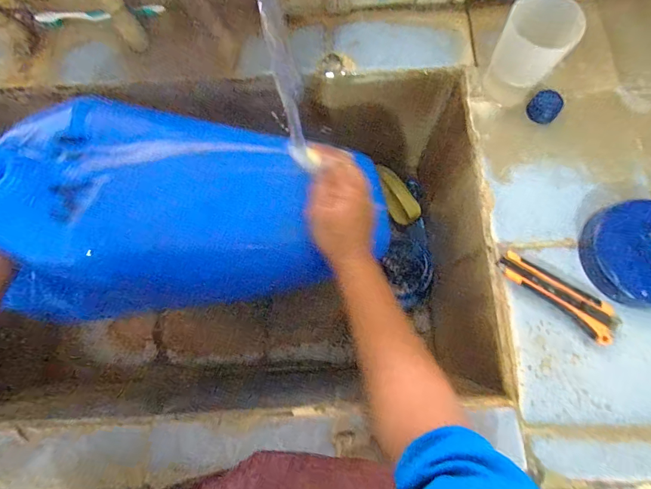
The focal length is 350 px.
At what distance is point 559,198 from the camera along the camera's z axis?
0.425m

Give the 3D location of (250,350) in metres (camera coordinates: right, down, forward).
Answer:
(-0.143, 0.202, 0.691)

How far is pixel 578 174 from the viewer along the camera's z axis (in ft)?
1.420

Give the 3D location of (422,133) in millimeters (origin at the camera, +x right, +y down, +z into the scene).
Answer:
(178, -204, 641)

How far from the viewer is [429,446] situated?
0.879 ft

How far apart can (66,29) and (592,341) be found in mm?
811

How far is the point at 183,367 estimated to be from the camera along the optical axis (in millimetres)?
681

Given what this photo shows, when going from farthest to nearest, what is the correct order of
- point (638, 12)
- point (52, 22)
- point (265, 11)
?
point (52, 22) → point (638, 12) → point (265, 11)

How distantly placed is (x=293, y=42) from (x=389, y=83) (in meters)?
0.150

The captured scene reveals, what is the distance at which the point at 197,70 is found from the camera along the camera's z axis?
505mm

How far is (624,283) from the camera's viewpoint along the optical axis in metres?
0.377

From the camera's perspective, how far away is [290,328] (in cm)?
69.3

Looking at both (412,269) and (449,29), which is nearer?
(449,29)

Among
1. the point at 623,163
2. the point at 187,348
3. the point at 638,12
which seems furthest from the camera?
the point at 187,348

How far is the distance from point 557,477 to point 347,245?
1.026 ft

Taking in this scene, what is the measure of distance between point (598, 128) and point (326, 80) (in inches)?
14.39

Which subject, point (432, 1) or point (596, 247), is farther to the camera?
point (432, 1)

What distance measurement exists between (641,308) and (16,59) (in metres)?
0.888

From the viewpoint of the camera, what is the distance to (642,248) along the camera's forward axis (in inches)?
15.12

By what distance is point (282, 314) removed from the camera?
69.9 cm

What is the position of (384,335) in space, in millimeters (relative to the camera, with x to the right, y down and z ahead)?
(55, 84, 329)

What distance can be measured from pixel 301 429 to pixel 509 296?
0.889 ft
